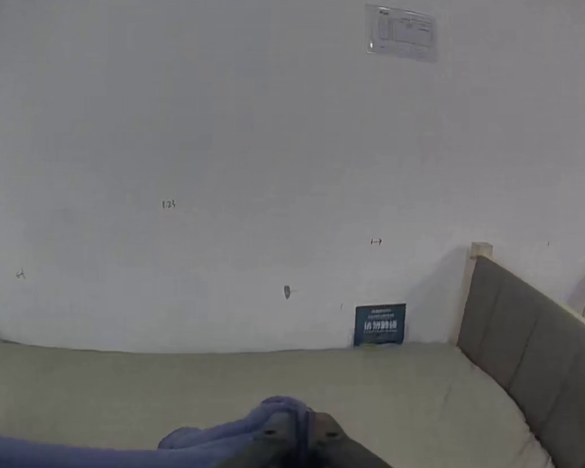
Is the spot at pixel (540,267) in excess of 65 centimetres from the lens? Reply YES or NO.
YES.
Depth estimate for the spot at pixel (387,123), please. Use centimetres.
86.6
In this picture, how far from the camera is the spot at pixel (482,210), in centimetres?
94.5
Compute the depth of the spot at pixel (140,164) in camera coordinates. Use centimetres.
84.5
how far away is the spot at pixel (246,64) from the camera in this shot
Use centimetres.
80.3
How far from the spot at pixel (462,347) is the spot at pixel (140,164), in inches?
44.4
